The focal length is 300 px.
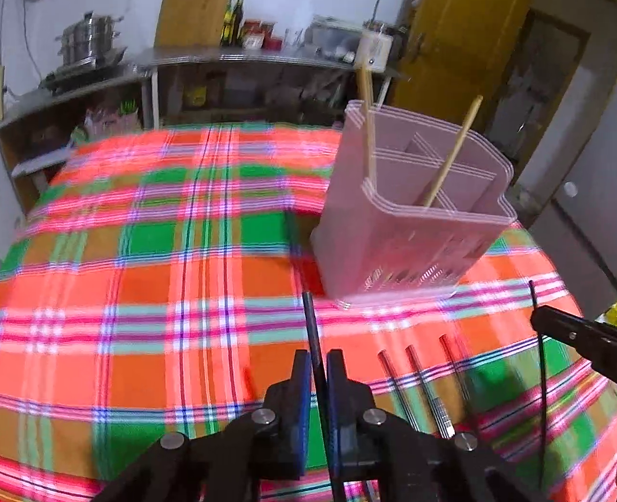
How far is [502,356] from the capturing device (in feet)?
0.771

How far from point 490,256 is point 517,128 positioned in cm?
398.6

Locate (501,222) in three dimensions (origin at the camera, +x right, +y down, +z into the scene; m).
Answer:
(0.155, -0.027, 0.201)

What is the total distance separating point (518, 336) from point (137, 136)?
0.618 m

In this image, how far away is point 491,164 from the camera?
0.232m

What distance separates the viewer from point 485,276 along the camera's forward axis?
12.17 inches

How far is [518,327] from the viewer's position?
0.263 metres

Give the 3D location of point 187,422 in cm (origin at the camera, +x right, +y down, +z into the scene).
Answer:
(-8.2, 11.0, 15.9)

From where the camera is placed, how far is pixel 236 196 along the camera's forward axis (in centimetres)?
31.1

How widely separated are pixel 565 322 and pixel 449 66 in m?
1.706

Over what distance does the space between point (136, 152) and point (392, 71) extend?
1244 millimetres

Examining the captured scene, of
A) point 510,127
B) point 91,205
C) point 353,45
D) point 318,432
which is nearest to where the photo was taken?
point 318,432

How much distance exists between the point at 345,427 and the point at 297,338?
0.149 metres

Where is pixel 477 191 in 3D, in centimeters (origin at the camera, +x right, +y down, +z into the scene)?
(15.6, -5.9, 23.9)

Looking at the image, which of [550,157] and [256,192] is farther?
[550,157]

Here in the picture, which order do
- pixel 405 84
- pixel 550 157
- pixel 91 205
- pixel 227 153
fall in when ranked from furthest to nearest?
pixel 550 157 > pixel 405 84 > pixel 227 153 > pixel 91 205

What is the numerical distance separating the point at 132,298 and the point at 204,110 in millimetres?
1369

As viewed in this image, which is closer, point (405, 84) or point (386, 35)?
point (386, 35)

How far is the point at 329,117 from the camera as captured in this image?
1.488m

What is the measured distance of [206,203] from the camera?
11.66 inches

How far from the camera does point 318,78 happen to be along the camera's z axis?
4.584ft

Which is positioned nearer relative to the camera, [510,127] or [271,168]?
[271,168]

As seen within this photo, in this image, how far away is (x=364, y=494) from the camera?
0.471 feet
